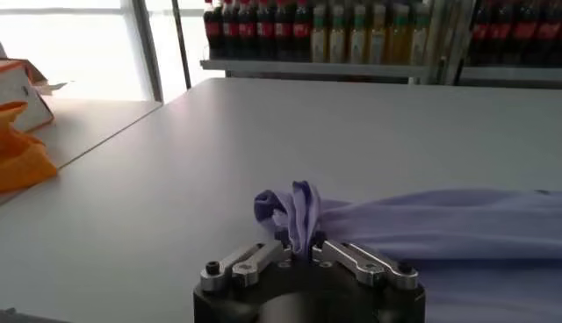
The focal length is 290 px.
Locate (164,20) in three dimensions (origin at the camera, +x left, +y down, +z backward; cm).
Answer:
(72.6, -90.7, -179.4)

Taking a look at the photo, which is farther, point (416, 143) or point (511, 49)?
point (511, 49)

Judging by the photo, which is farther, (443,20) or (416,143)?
(443,20)

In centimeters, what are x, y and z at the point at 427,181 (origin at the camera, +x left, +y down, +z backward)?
(-15.9, 1.6, -31.3)

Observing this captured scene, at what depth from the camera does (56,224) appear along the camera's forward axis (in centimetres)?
25.8

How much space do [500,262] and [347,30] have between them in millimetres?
1044

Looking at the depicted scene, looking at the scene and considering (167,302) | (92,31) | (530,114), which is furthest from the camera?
(92,31)

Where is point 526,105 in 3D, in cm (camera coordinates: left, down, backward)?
(-43.3, -10.7, -50.6)

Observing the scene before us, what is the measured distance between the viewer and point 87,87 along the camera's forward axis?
2152mm

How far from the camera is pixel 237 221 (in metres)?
0.259

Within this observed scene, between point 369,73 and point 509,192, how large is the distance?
915mm

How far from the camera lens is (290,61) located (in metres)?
1.142

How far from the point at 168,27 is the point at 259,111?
166.6 cm

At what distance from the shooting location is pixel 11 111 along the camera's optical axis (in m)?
0.340

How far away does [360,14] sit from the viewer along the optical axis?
1.038m

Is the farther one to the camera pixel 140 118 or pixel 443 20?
pixel 443 20

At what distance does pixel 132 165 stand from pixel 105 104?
264mm

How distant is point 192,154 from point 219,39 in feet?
3.113

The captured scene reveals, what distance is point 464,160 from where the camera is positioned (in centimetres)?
35.2

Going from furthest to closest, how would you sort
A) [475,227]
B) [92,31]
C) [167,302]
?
[92,31]
[475,227]
[167,302]

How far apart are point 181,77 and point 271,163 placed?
183.6 cm

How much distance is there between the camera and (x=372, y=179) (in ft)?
1.041

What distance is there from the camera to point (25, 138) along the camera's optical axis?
33.6 centimetres
